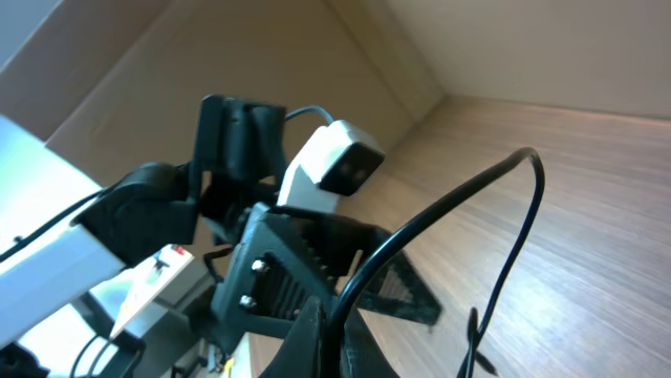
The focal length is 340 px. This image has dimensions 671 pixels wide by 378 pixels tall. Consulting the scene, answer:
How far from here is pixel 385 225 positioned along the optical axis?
0.732 metres

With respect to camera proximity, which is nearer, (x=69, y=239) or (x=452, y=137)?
(x=69, y=239)

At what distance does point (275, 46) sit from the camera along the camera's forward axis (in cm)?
79.1

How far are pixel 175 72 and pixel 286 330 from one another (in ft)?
2.509

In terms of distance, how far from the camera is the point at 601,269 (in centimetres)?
39.5

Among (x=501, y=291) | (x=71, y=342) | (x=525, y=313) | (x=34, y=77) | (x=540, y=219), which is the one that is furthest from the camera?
(x=71, y=342)

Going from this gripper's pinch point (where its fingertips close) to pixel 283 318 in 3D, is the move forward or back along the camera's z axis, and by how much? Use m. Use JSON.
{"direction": "forward", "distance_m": 0.084}

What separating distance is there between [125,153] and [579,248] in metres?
0.912

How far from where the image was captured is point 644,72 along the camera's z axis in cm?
43.2

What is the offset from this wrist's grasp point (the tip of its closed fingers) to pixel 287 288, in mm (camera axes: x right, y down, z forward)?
(-23, 18, 86)

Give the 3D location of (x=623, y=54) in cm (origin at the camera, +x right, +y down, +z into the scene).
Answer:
(37.6, -17.3, 43.5)

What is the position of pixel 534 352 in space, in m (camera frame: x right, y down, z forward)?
(0.231, 0.188, 0.386)

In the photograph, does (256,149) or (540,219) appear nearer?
(256,149)

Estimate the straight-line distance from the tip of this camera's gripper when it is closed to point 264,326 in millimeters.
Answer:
96

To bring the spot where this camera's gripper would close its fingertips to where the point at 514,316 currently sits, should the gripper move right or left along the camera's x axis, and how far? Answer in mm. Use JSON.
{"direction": "right", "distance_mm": 230}

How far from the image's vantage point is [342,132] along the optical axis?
0.707 feet

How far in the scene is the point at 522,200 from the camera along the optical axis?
0.533 metres

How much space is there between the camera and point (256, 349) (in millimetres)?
763

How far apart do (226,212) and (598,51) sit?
0.528m

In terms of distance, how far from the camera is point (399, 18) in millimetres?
806

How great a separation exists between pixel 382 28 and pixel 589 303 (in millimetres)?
703

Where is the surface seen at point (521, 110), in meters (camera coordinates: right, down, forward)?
(0.377, -0.153, 0.673)

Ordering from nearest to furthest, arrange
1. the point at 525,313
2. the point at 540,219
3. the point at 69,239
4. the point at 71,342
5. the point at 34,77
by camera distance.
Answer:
1. the point at 69,239
2. the point at 525,313
3. the point at 540,219
4. the point at 34,77
5. the point at 71,342

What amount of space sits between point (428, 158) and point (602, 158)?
0.347 m

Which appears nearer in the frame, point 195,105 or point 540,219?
point 540,219

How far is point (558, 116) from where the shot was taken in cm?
59.8

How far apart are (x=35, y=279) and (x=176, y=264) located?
2098 mm
